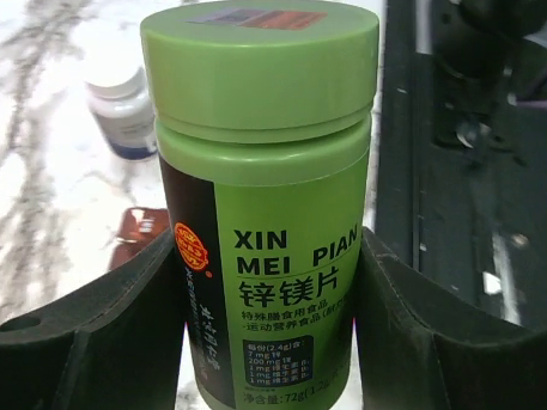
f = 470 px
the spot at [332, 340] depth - 12.1 centimeters
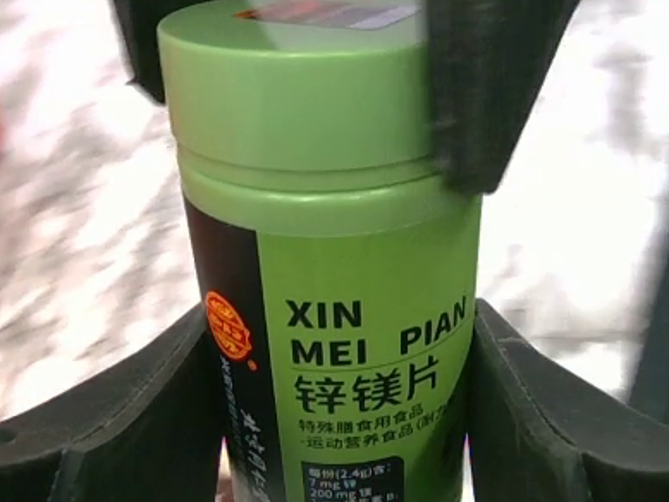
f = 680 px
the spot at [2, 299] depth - 36.3 centimeters
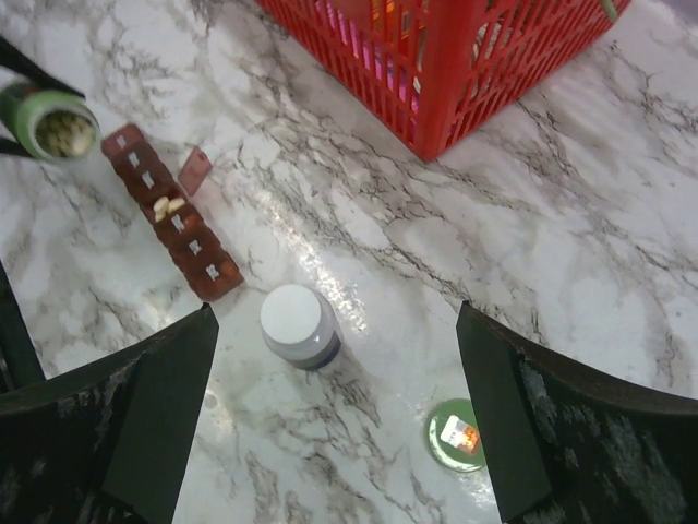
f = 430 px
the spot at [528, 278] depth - 35.5 centimeters
